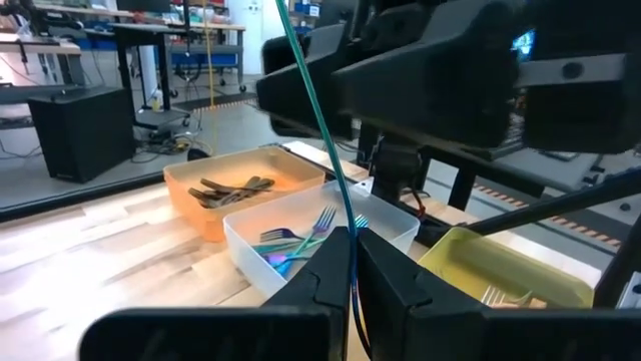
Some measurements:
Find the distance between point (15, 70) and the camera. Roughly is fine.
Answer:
The camera is 103 in from point (15, 70).
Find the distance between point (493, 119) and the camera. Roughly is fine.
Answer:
The camera is 5 in from point (493, 119).
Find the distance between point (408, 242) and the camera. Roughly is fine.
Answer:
The camera is 20 in from point (408, 242).
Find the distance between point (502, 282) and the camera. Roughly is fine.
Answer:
The camera is 19 in from point (502, 282).
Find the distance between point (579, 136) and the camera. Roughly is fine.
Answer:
The camera is 5 in from point (579, 136).
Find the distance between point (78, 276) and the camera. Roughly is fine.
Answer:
The camera is 17 in from point (78, 276).
